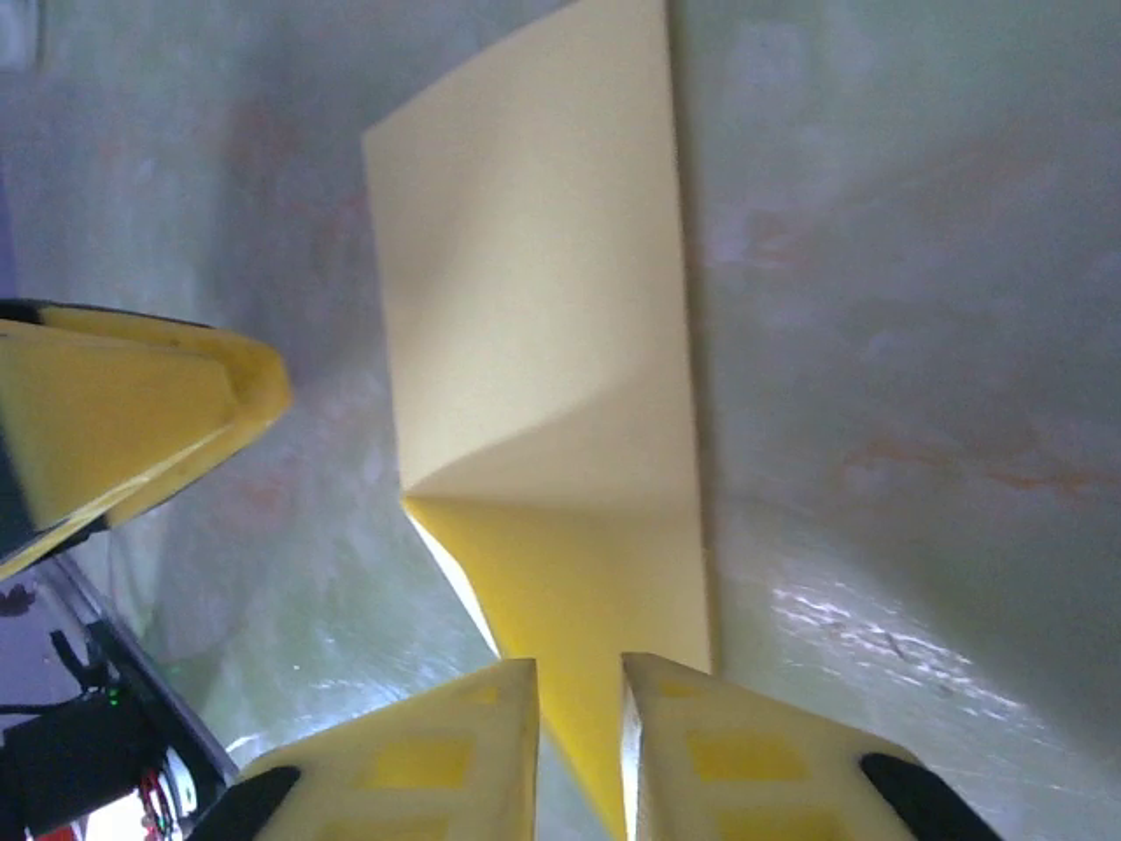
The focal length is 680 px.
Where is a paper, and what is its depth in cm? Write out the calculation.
Pixel: (522, 179)
Endpoints: (512, 39), (565, 750)
Apparent size = √((565 - 512)² + (750 - 39)²) = 713 px
Real size ≈ 15.8 cm
Distance from the camera = focal length · real size / apparent size = 680 · 15.8 / 713 = 15.1 cm
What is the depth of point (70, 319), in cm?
16.5
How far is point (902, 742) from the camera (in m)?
0.106
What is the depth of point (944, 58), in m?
0.090
